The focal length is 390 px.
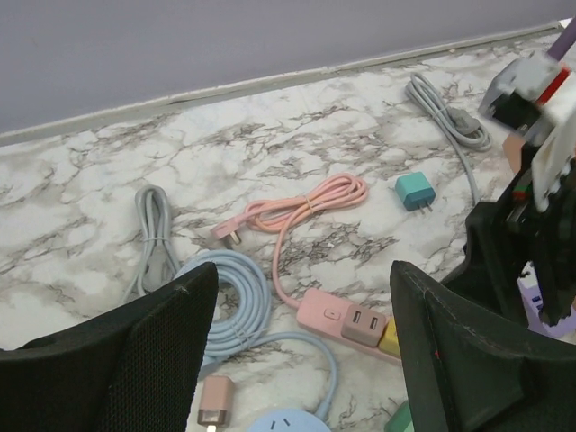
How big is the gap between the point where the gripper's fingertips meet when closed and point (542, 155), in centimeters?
14.5

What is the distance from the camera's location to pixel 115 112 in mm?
643

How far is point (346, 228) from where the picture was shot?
52.5cm

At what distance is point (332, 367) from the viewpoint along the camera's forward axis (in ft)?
1.371

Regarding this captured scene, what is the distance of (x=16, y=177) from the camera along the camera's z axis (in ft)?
1.901

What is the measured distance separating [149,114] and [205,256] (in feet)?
1.018

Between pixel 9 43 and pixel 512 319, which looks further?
pixel 9 43

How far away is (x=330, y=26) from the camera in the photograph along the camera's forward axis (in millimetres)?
644

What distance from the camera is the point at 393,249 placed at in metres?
0.508

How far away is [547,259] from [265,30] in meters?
0.547

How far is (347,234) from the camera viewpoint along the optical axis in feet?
1.709

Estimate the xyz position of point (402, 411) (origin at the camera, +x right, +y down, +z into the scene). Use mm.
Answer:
(118, 201, 386)

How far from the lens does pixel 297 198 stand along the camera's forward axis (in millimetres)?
529

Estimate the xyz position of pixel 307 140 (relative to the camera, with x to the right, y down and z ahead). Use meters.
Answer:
(0.031, -0.116, 0.607)

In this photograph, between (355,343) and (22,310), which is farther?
(22,310)

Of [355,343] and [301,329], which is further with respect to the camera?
[301,329]

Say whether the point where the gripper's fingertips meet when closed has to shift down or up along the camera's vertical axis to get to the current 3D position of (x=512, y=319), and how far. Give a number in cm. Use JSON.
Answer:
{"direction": "down", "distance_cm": 4.5}

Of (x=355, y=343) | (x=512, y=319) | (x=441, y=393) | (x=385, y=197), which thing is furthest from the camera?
(x=385, y=197)

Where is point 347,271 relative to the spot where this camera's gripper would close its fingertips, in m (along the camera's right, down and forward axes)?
(0.071, 0.050, 0.344)

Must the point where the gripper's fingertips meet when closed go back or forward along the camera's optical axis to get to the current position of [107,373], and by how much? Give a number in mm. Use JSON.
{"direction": "back", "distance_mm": 76}

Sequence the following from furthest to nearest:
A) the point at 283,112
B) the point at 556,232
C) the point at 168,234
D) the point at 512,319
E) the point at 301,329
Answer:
the point at 283,112 > the point at 168,234 > the point at 301,329 > the point at 512,319 > the point at 556,232

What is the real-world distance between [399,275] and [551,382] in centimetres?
8.6

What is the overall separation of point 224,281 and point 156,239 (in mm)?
99

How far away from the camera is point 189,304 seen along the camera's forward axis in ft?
0.381

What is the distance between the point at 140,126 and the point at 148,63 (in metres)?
0.095

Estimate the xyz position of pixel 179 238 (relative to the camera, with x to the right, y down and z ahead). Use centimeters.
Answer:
(-14.0, 3.0, 52.4)

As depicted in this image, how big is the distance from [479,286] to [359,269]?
254 millimetres
